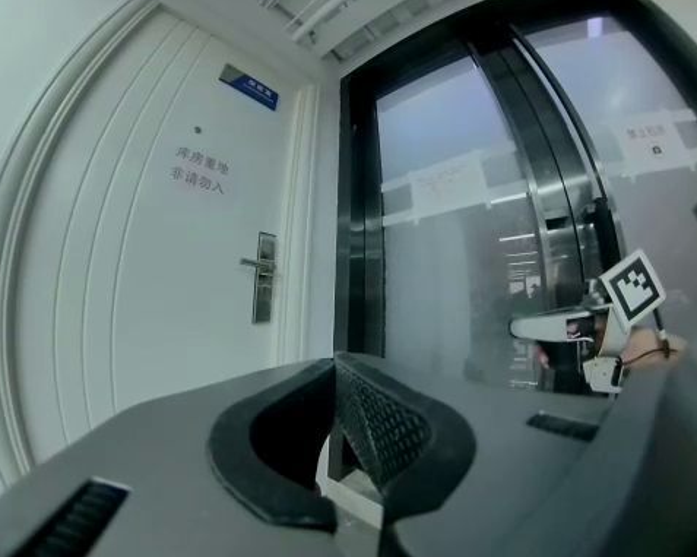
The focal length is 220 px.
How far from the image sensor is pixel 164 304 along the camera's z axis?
0.507 m

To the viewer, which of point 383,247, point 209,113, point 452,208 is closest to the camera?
point 209,113

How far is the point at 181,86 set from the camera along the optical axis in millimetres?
484

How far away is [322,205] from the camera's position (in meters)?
1.007

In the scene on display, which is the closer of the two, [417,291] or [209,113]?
[209,113]

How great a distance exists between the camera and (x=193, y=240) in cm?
57.9

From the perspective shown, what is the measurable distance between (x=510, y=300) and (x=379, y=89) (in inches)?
57.31

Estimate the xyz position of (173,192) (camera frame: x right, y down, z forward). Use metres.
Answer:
(-0.536, -0.253, 0.520)

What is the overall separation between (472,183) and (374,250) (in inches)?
21.39

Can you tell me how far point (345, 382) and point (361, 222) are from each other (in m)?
1.075

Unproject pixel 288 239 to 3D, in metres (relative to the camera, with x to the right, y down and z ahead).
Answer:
(-0.237, -0.154, 0.837)

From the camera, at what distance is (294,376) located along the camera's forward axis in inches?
3.55

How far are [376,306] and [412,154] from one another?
0.790 meters

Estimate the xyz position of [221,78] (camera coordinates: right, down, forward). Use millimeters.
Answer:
(-517, -817, 597)

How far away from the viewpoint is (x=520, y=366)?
26.44 inches

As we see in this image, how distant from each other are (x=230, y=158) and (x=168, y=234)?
1.194ft

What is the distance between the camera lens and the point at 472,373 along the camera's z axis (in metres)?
0.774

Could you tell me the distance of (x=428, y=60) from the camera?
0.934 m

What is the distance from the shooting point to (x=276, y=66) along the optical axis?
0.788m

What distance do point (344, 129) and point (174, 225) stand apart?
1.101m

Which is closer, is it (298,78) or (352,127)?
(298,78)

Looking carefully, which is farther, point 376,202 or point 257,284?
point 376,202

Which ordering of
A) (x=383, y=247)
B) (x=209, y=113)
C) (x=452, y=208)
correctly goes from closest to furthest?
(x=209, y=113) < (x=452, y=208) < (x=383, y=247)
